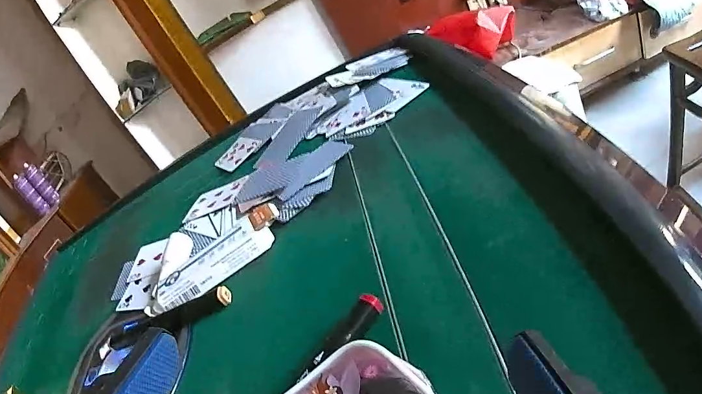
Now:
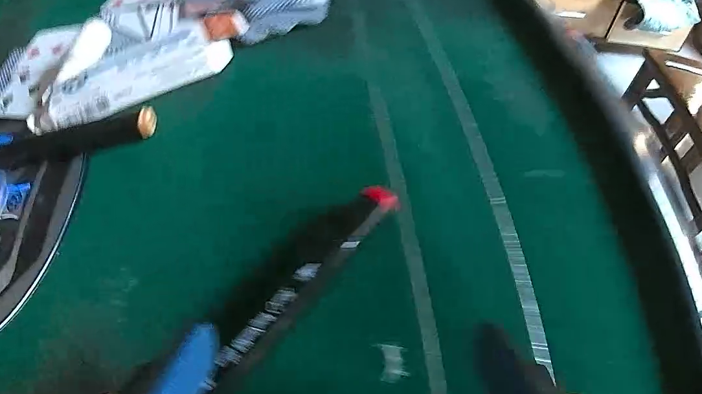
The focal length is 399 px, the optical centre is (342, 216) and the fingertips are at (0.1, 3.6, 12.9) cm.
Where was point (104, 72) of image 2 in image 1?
[190, 267]
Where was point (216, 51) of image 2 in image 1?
[261, 236]
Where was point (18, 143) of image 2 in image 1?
[141, 325]
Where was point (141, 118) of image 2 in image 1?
[219, 293]
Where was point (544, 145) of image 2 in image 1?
[504, 215]
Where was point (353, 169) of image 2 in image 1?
[358, 288]
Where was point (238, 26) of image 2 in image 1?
[274, 211]
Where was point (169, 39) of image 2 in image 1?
[229, 234]
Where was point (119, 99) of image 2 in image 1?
[204, 284]
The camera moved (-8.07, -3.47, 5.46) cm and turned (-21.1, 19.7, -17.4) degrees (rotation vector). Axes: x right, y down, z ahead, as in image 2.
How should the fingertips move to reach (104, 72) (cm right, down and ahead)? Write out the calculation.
In image 1: (190, 267)
Lens distortion: too large to triangulate
Depth by eye ≈ 20.3 cm
Right of the camera ≈ -14.7 cm
Down from the camera ≈ -8.9 cm
From the fingertips = (right, down, depth) − fingertips = (-14.7, -8.9, 20.3) − (0.1, 3.6, 12.9) = (-14.8, -12.5, 7.4) cm
Between the fingers? no
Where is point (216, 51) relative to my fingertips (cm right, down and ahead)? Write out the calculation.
In image 1: (261, 236)
Lens distortion: too large to triangulate
Depth by eye ≈ 21.9 cm
Right of the camera ≈ -7.6 cm
Down from the camera ≈ -10.0 cm
From the fingertips = (right, down, depth) − fingertips = (-7.6, -10.0, 21.9) − (0.1, 3.6, 12.9) = (-7.7, -13.6, 9.0) cm
Between the fingers? no
